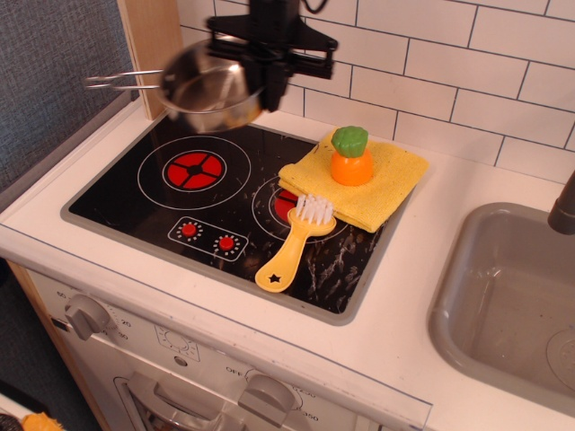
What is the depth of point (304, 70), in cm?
42.6
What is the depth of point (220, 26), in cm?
41.6
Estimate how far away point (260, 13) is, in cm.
39.0
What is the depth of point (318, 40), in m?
0.41
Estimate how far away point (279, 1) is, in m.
0.38
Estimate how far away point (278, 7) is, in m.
0.38
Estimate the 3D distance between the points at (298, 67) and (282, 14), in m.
0.05
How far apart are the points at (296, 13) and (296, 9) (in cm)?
0.6
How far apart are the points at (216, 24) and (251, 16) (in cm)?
3.6
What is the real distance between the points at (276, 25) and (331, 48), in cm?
4.4
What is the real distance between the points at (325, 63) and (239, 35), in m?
0.07
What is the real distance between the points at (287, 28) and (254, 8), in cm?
2.9
